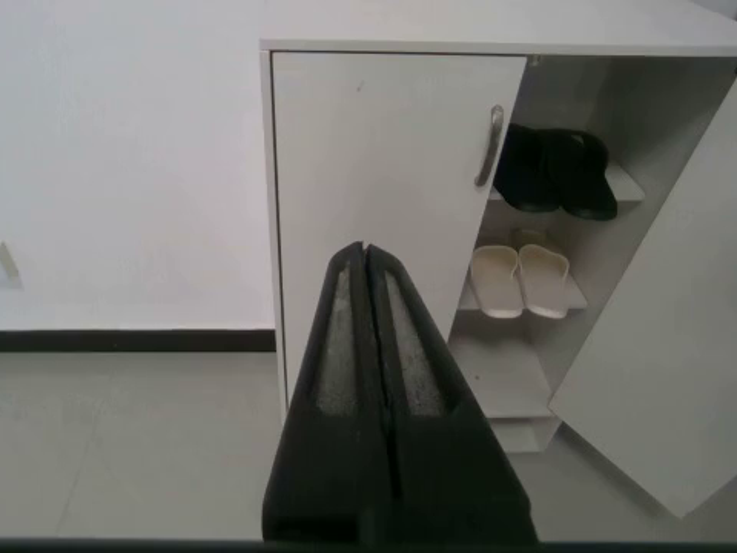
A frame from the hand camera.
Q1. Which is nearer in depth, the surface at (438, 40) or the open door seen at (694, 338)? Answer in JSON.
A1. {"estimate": "surface at (438, 40)"}

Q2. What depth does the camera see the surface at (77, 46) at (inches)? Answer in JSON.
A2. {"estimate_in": 24.3}

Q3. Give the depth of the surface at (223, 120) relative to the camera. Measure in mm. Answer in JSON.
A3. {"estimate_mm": 700}

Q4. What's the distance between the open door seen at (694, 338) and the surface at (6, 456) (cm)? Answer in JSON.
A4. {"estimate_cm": 103.7}

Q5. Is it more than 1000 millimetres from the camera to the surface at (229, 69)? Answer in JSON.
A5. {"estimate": false}

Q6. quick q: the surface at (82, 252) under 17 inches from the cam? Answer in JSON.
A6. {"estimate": false}

